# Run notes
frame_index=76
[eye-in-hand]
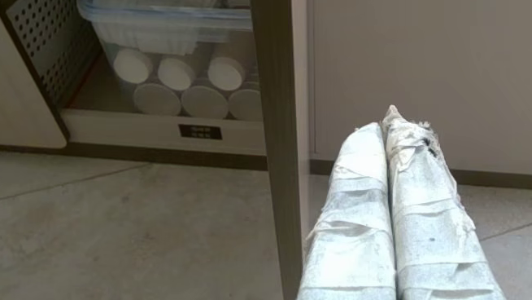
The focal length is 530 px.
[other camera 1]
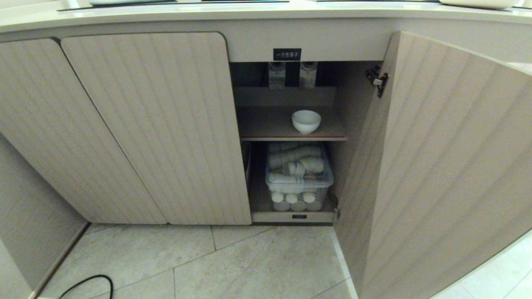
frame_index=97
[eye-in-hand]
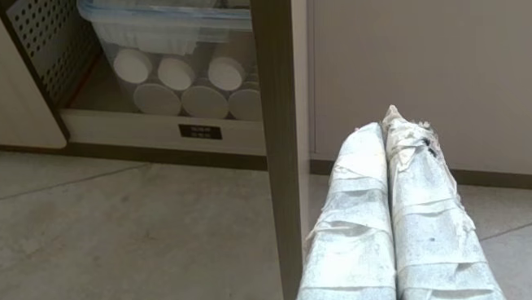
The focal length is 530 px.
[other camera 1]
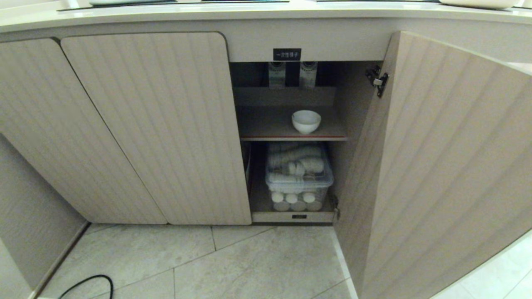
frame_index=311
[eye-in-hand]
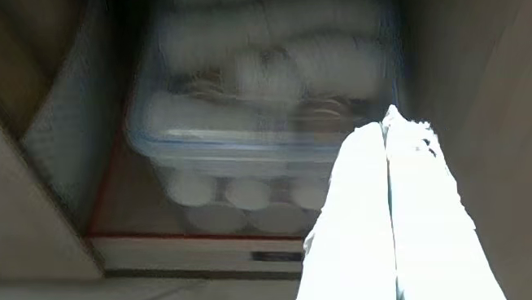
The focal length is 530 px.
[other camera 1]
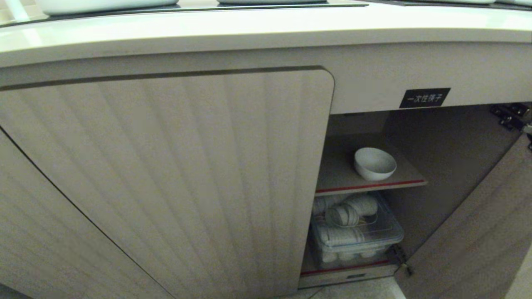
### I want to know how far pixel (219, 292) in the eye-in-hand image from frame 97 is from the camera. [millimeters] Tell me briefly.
Maybe 818 millimeters.

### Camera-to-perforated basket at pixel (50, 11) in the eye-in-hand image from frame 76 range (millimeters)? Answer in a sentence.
It's about 939 millimeters away.

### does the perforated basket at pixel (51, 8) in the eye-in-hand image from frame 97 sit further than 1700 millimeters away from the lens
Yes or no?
No

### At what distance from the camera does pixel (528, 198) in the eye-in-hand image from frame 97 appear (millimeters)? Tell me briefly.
Estimated at 878 millimeters.

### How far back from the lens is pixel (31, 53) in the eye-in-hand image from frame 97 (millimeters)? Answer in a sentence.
That's 901 millimeters.

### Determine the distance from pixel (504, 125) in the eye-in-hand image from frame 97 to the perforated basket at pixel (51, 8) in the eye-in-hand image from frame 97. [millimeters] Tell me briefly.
772 millimeters or so.

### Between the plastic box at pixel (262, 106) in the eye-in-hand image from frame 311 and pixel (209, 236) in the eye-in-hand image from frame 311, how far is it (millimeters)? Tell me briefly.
Around 209 millimeters, point to point.

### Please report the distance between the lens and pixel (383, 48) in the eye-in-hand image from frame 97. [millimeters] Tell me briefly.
724 millimeters or so.

